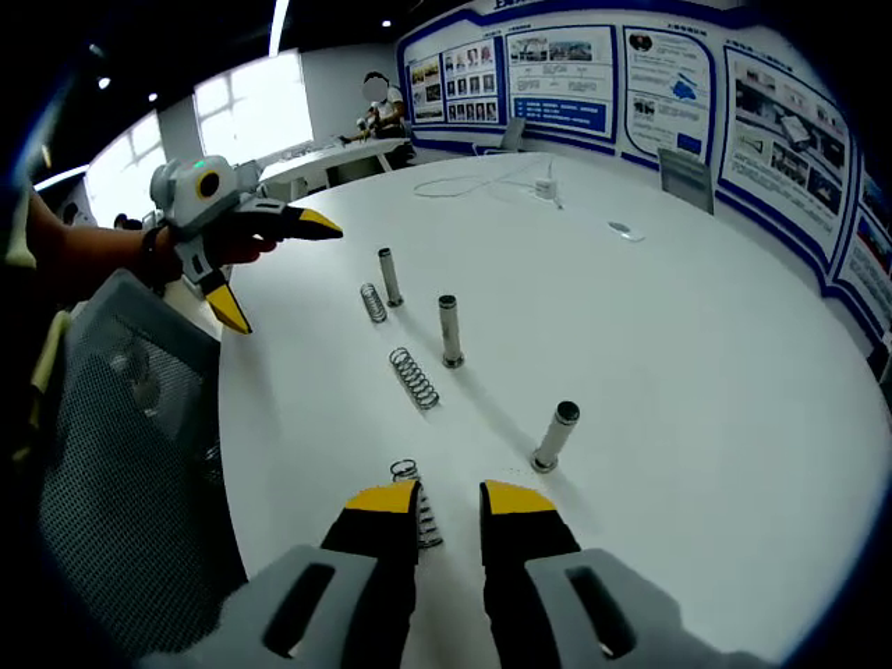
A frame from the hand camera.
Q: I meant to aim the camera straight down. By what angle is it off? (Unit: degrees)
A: 47
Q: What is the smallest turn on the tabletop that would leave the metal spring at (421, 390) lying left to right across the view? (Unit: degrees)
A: 60
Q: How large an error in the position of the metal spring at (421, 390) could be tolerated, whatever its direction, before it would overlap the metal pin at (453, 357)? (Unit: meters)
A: 0.018
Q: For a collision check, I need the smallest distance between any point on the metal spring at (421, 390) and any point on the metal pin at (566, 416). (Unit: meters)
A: 0.073
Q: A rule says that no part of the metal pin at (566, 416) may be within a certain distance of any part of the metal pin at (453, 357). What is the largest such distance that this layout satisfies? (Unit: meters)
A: 0.088
